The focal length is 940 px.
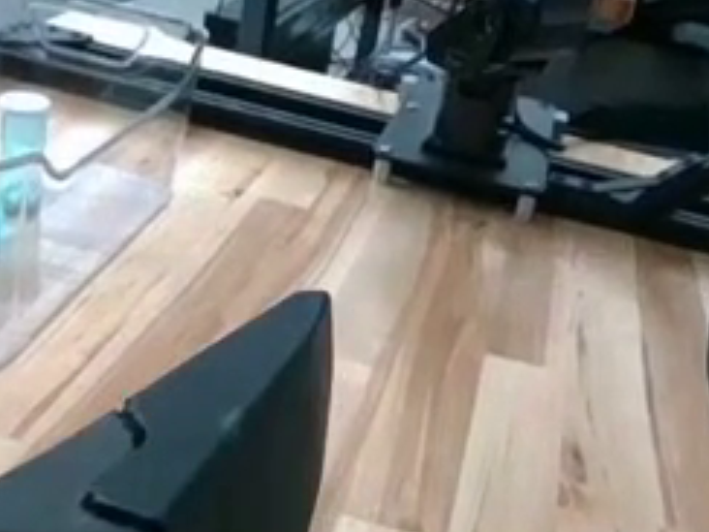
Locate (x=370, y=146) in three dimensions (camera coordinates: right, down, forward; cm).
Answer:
(1.3, -9.0, 70.9)

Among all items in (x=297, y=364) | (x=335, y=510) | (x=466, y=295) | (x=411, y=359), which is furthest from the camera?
(x=466, y=295)

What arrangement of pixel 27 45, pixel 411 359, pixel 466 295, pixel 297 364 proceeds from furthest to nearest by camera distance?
pixel 27 45 → pixel 466 295 → pixel 411 359 → pixel 297 364

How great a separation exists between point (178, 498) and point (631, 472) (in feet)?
1.37

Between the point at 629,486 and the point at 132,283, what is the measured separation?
27.8cm

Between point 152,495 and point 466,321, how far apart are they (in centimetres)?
48.7

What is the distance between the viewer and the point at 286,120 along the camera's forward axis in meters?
0.73

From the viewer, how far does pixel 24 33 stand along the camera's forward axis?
76.0 cm

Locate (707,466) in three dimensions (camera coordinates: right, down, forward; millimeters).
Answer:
(175, 99, 460)

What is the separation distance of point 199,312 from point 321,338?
0.42 m

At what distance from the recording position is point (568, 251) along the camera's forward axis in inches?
25.44

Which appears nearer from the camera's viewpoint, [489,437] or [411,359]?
[489,437]

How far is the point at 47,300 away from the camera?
498mm

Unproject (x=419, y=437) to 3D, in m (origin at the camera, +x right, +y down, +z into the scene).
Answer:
(0.032, 0.079, 0.448)

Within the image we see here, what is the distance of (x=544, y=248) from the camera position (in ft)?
2.12

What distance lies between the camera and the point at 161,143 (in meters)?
0.58

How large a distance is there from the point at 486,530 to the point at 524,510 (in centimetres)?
2.3

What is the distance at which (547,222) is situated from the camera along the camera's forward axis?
2.248 feet

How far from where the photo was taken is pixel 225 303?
1.716ft

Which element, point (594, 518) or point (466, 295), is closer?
point (594, 518)

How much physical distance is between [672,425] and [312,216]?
0.882 feet

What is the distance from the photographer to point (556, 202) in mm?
691

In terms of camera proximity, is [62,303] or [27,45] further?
[27,45]
